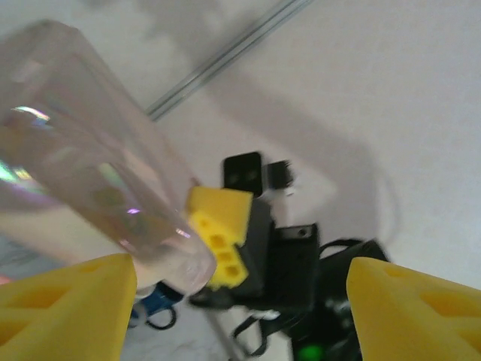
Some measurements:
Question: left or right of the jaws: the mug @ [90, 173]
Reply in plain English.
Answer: Pretty sure it's left.

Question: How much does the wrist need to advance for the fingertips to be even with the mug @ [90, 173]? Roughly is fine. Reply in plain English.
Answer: Something like 19 mm.

